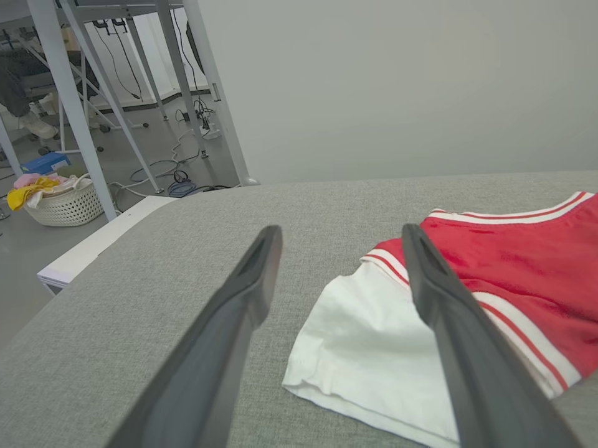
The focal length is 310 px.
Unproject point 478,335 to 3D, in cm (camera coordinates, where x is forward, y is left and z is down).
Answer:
(6.2, -3.9, 2.4)

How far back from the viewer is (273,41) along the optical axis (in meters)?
0.528

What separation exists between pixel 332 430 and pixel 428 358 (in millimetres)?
68

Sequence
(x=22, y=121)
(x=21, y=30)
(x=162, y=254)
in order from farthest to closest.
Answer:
(x=22, y=121)
(x=21, y=30)
(x=162, y=254)

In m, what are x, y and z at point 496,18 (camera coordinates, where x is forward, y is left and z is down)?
(0.420, -0.303, -0.317)

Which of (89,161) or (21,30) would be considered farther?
(21,30)

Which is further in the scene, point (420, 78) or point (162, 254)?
point (420, 78)

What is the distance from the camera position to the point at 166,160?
1.658 metres

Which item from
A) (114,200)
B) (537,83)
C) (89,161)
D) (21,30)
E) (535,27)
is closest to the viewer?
(535,27)

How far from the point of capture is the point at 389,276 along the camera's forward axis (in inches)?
8.36

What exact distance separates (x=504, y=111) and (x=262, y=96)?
0.450 m

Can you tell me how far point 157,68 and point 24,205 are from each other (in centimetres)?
193.0

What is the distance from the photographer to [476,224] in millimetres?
249

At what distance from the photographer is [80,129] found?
36.83 inches

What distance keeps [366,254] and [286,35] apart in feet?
1.492

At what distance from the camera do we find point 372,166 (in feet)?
2.053

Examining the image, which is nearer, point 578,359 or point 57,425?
point 578,359

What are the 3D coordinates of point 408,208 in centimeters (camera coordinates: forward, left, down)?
(30.5, -11.3, -1.6)

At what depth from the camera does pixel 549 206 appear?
0.266 m

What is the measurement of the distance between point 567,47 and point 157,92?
2835 mm

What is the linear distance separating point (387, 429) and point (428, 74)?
1.736 feet

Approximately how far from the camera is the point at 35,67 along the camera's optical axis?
77.22 inches

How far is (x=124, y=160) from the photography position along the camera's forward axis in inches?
70.07
